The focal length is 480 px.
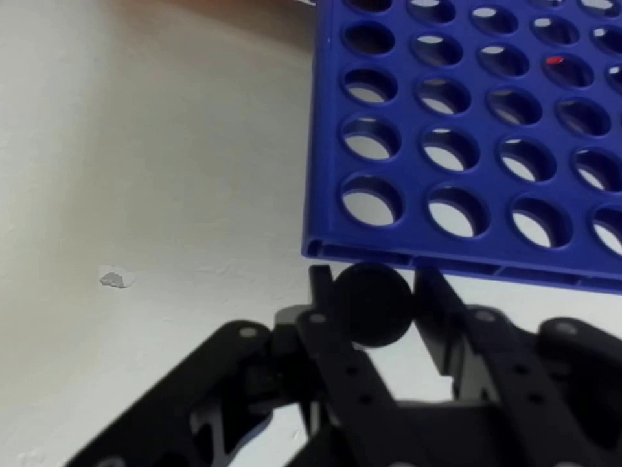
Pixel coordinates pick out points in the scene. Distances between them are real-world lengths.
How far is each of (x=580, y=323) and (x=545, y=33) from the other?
0.648 ft

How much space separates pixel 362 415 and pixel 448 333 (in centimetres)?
6.1

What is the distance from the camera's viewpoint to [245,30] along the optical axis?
39.3 centimetres

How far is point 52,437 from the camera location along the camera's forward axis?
217mm

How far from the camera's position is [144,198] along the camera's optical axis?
0.955ft

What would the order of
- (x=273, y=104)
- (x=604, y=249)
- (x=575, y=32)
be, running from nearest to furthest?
(x=604, y=249) → (x=575, y=32) → (x=273, y=104)

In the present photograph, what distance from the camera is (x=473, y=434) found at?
8.9cm

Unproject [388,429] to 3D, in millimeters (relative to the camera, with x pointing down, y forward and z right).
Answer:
(32, 79, 13)

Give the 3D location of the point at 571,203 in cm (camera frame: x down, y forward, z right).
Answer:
(-1.2, 19.6, 10.4)

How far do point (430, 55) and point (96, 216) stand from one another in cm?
20.4

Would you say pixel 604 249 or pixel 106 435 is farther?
pixel 604 249

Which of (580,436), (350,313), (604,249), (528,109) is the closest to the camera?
(580,436)

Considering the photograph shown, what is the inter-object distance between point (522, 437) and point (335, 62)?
0.572 feet

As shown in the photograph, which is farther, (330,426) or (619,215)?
(619,215)

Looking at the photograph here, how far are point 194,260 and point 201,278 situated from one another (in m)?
0.01

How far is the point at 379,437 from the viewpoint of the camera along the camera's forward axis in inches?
3.02

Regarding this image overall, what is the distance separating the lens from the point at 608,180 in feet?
0.71

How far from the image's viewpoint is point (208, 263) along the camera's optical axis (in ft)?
0.94

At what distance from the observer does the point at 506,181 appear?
196 mm

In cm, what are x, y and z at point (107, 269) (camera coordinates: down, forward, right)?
(2.0, 26.3, -11.5)

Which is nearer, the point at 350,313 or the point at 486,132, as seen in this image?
the point at 350,313

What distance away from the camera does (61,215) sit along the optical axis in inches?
10.54

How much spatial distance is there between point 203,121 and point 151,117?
1.41 inches
